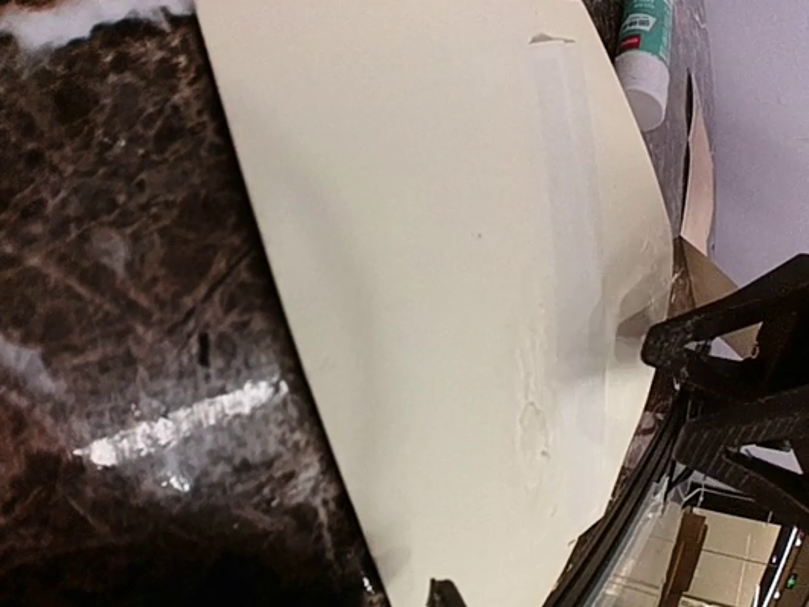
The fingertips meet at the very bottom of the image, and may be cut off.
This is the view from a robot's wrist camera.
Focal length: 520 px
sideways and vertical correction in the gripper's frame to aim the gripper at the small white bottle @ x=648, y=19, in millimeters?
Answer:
Right by 105mm and up by 133mm.
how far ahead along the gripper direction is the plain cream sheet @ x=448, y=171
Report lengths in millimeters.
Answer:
About 41mm.
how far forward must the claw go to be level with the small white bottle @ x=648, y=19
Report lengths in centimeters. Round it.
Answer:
About 15cm.
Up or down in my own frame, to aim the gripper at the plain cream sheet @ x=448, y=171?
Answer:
Up.
